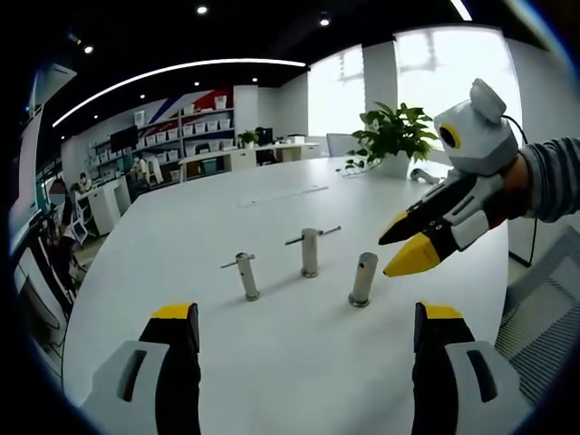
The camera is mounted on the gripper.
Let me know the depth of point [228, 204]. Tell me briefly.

Around 52cm.

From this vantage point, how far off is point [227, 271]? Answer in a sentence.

It's roughly 26cm from the lens.

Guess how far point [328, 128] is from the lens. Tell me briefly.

Around 377cm.

